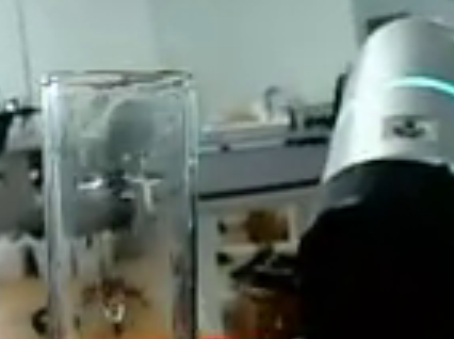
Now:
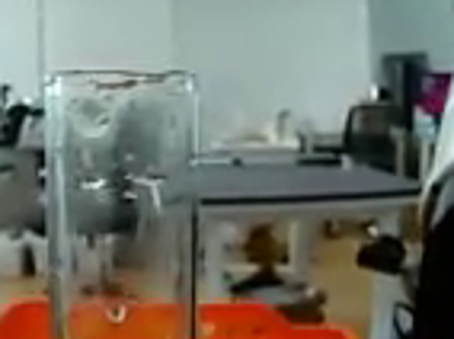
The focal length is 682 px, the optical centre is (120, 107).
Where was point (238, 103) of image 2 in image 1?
[225, 86]
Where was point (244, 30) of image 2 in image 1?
[225, 8]
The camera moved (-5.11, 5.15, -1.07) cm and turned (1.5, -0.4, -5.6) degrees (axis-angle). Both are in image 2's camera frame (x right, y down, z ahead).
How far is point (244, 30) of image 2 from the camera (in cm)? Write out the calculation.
Match in image 1: (225, 8)
Lens distortion: small
Without the rotation = (225, 8) rotated by (-1.5, 0.4, 5.6) degrees = (238, 37)
Parallax in y = 37 − 30 = 7 px, too small to triangulate
Estimated depth ≈ 521.4 cm
